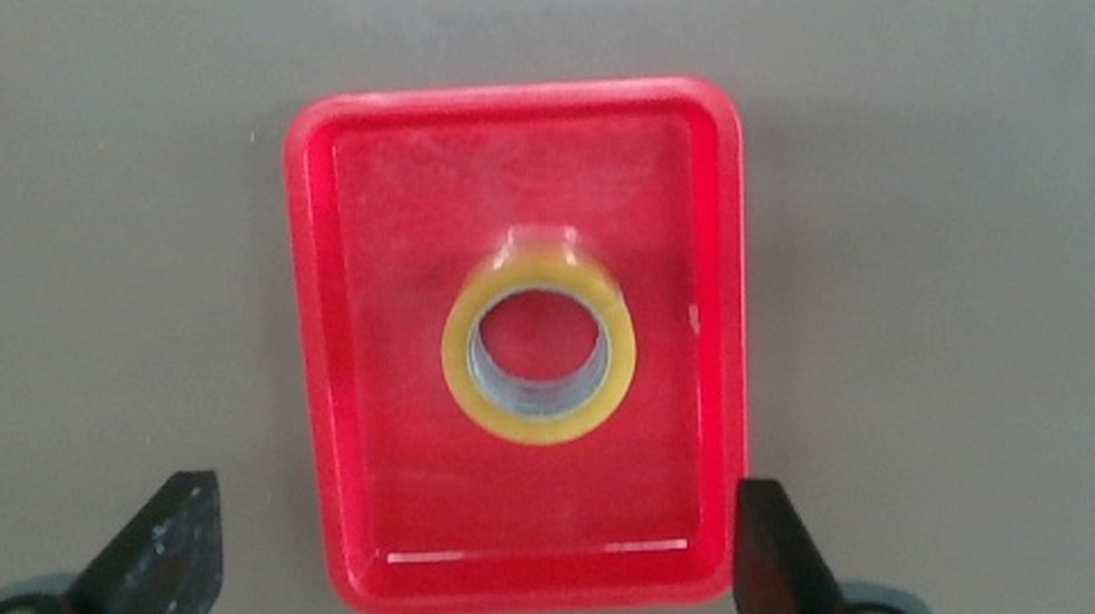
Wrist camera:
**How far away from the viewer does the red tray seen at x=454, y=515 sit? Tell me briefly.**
It's about 22.7in away.

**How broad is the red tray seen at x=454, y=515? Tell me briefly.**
My estimate is 10.4in.

